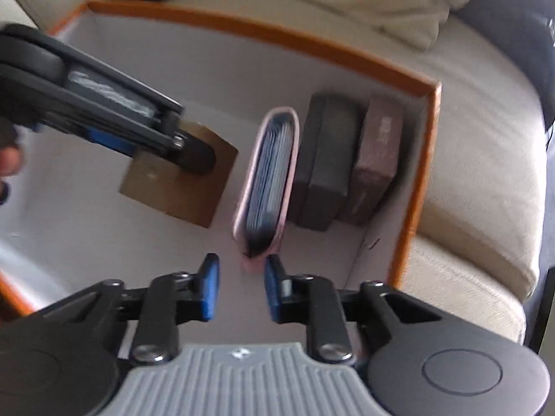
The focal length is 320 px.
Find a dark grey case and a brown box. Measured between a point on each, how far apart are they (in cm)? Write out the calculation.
Dark grey case: at (325, 164), depth ≈ 18.0 cm
Brown box: at (375, 164), depth ≈ 16.6 cm
Gap across the image ≈ 2.6 cm
Depth gap = 18.0 − 16.6 = 1.4 cm
Total distance = √(gap across the image² + depth gap²) = √(2.6² + 1.4²) = 3.0 cm
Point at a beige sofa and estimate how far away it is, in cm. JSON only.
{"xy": [481, 139], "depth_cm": 26.9}
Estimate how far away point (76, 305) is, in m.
0.070
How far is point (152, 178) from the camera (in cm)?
18.8
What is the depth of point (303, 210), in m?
0.212
